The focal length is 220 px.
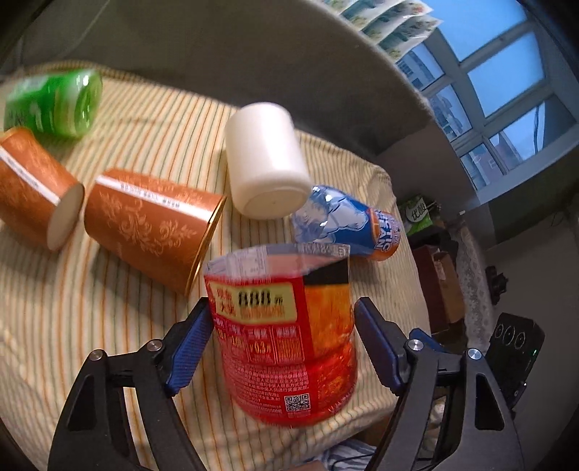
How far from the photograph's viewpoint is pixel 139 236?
0.097 meters

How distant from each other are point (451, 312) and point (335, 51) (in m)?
0.778

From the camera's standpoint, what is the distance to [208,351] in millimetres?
137

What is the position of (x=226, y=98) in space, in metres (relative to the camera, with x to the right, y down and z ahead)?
(-0.091, -0.220, 0.284)

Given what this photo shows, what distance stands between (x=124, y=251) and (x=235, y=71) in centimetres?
29.2

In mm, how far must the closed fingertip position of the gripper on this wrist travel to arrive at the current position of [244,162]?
106

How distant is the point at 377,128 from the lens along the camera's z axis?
384 mm

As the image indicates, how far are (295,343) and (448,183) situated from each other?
0.751m

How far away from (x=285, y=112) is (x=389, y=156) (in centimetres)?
38.1

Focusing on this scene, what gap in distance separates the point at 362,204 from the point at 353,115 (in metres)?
0.248

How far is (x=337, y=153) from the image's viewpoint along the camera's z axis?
332mm

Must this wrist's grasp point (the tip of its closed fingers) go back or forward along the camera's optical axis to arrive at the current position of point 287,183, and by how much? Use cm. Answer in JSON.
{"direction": "forward", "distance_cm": 3.1}

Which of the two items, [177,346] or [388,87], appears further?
[388,87]

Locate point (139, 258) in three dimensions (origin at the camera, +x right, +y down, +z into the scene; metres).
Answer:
(-0.079, 0.010, 0.102)

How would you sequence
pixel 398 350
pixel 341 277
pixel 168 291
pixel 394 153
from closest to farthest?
pixel 398 350
pixel 341 277
pixel 168 291
pixel 394 153

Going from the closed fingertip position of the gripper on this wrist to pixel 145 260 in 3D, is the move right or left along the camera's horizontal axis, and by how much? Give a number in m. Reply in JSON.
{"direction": "left", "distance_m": 0.075}

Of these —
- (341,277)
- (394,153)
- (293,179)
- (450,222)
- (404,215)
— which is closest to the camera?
(341,277)

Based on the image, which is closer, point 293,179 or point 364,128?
point 293,179

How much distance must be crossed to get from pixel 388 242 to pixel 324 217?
9.4cm

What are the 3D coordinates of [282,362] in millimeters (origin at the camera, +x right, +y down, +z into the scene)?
(-1, 49, 80)

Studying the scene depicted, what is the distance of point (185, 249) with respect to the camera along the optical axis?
102 millimetres

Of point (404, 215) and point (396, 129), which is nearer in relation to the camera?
point (396, 129)

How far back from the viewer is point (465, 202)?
2.250 ft

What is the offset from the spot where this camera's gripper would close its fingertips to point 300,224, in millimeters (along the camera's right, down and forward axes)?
(15, -50, 82)

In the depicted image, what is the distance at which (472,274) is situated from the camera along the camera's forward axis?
750mm

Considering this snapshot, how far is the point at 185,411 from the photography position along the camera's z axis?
0.354 ft

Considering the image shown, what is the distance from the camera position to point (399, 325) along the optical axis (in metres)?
0.265
